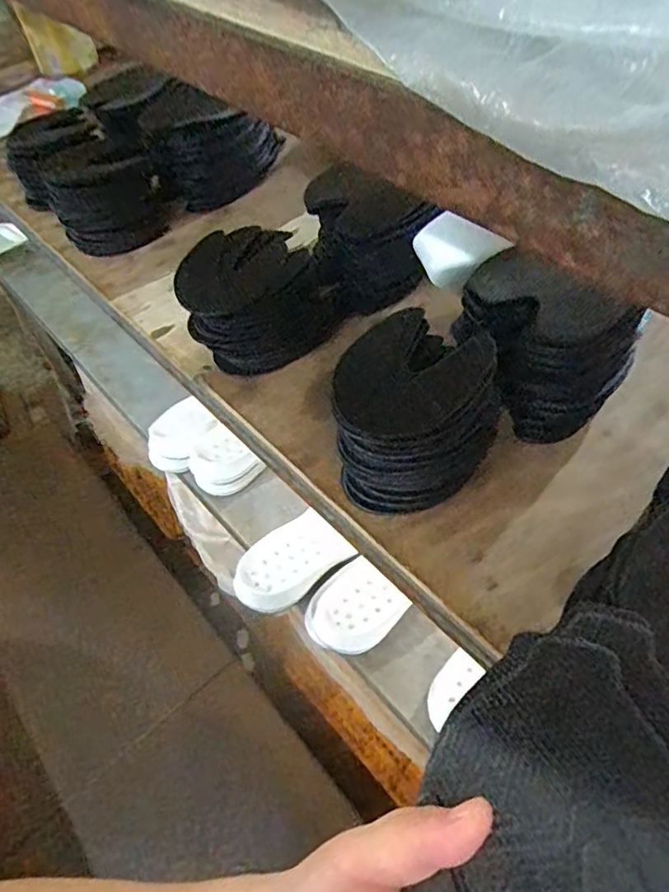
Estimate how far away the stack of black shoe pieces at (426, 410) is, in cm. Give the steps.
Endpoints: (413, 307), (413, 513)
Real size ≈ 14.2 cm
Size in the image = 513 - 307 = 206 px
Focal length ≈ 580 px
Depth = focal length · real size / size in the image = 580 · 14.2 / 206 = 40.0 cm
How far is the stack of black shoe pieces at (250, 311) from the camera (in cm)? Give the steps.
Endpoints: (207, 235), (298, 359)
Real size ≈ 13.5 cm
Size in the image = √((298 - 207)² + (359 - 235)²) = 154 px
Depth = focal length · real size / size in the image = 580 · 13.5 / 154 = 50.8 cm
